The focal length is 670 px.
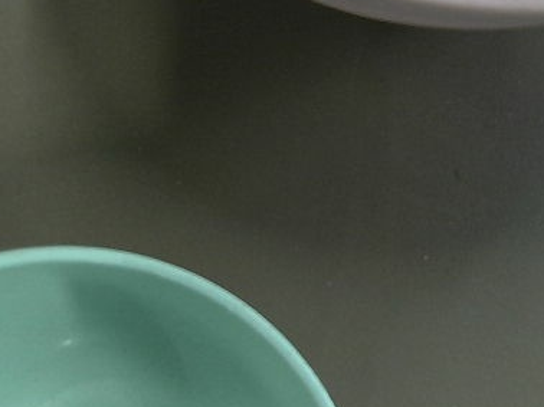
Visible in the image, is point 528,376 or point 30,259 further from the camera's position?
point 528,376

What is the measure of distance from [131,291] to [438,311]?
3.46 inches

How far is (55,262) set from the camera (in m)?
0.161

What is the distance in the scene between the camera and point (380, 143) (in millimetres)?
194

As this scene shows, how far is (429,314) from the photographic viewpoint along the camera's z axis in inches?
7.65

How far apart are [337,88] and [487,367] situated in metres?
0.093

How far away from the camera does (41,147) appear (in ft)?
0.647

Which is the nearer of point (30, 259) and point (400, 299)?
point (30, 259)

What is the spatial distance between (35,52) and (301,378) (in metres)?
0.121

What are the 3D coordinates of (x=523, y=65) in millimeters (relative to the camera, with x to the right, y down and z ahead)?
(74, -41, 193)

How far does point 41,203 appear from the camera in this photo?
0.197m

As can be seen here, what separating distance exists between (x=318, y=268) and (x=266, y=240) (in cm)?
1.7

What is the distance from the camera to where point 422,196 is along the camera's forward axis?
0.637 feet

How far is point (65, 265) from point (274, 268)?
60mm

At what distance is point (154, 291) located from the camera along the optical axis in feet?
0.555

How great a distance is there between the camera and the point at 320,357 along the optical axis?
0.195m

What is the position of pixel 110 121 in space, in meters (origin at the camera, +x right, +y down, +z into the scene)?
(-0.047, -0.024, 0.196)

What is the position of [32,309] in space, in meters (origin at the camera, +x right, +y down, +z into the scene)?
(-0.060, 0.027, 0.171)

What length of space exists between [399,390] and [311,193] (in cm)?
6.3

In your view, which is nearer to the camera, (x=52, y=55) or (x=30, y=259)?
(x=30, y=259)

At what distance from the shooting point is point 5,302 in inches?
6.55
